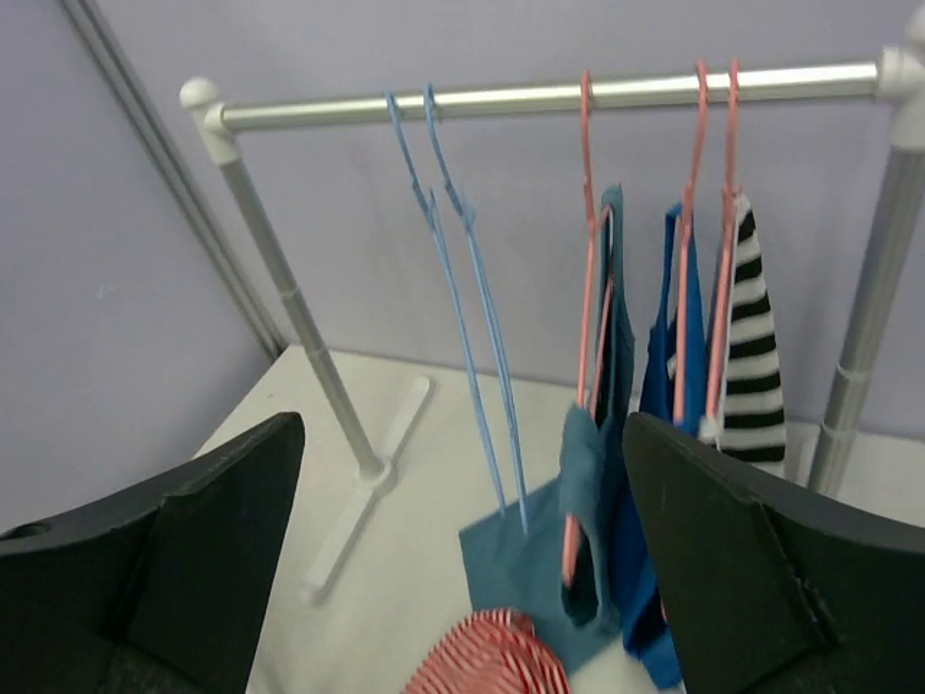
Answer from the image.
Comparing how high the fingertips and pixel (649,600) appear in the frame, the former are higher.
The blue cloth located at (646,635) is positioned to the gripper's right.
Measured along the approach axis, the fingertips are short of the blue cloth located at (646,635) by 0.029 metres.
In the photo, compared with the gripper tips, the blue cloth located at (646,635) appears lower.
